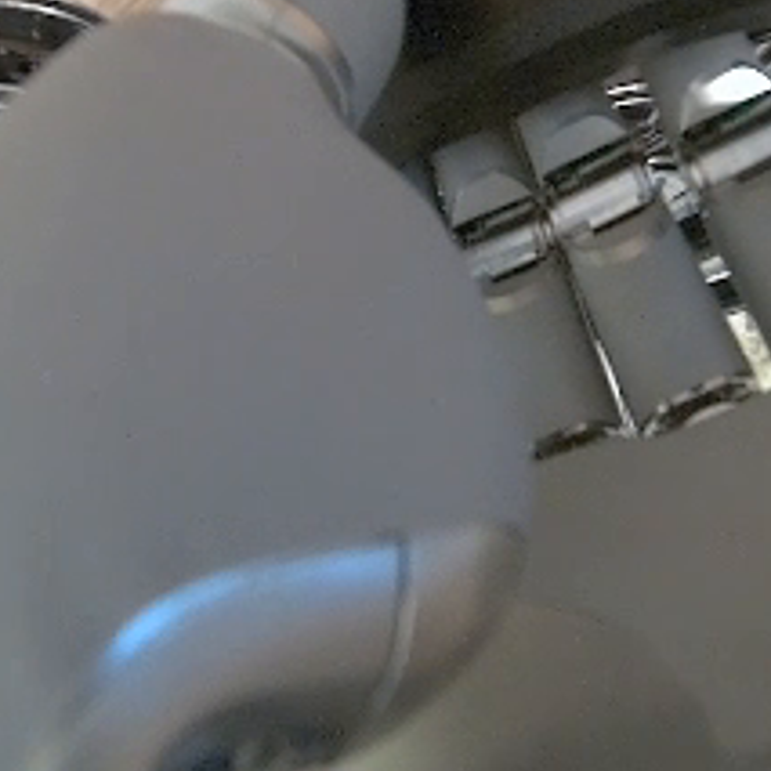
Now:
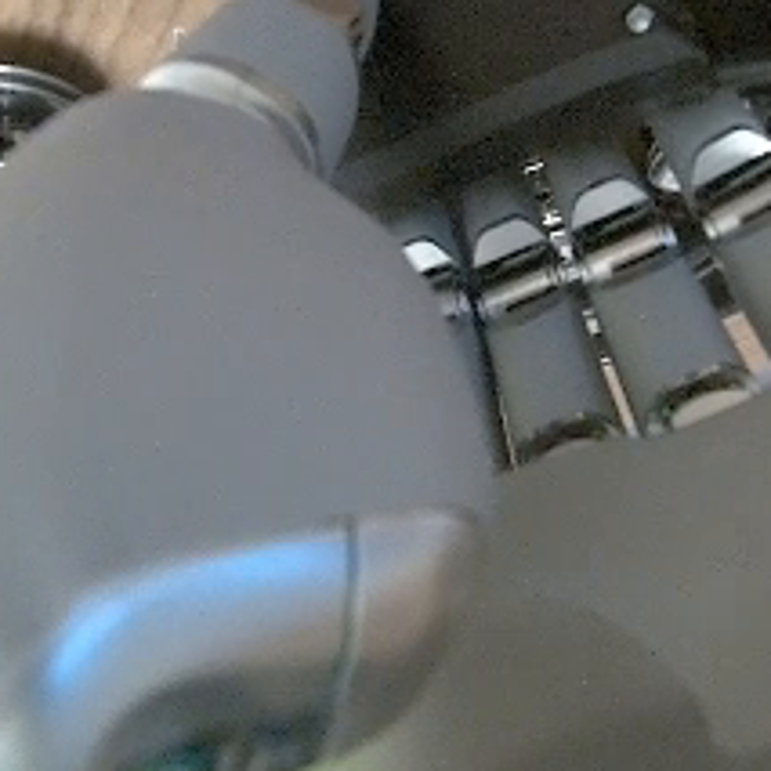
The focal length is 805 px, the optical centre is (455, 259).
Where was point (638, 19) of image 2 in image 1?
moved
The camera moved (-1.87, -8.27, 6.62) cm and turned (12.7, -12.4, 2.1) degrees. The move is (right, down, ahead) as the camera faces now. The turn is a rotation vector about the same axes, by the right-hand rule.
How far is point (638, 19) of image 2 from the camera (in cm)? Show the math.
Match in image 1: it moved, so can't triangulate
Depth ≈ 10.9 cm
